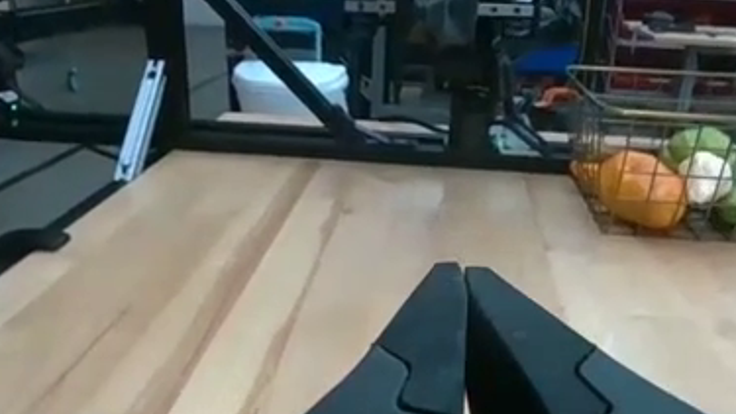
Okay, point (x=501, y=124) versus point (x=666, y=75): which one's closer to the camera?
point (x=501, y=124)
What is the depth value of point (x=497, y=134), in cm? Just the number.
77.4
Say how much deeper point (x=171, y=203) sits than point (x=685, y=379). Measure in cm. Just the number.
24.5
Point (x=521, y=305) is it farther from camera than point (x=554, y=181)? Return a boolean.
false
